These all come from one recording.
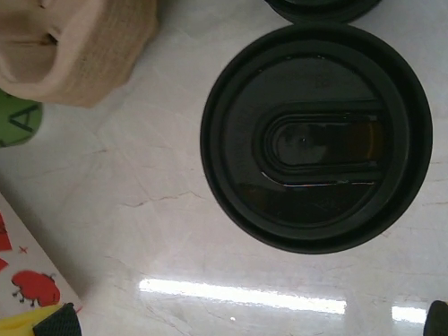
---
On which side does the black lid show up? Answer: Right
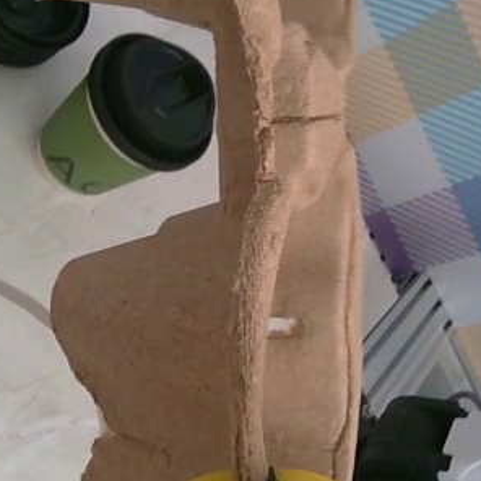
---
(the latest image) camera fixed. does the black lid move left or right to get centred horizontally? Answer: Right
